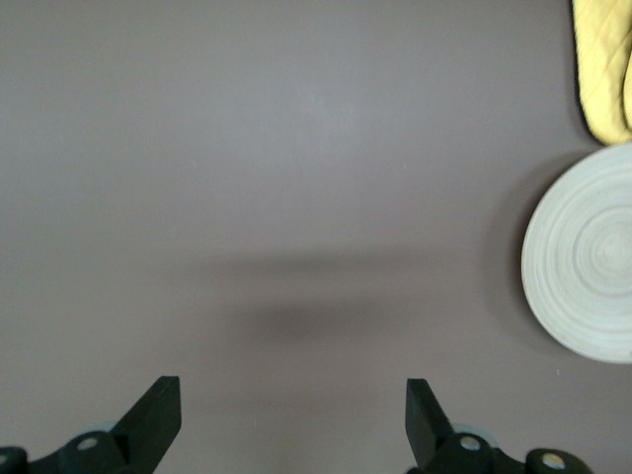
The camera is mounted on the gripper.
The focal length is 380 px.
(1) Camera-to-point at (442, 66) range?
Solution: 49.4 centimetres.
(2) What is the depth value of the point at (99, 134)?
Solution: 50.2 centimetres.
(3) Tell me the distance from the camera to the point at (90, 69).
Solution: 48.8 centimetres.
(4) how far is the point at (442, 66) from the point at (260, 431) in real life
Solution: 57.6 centimetres.
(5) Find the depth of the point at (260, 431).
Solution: 57.4 centimetres.
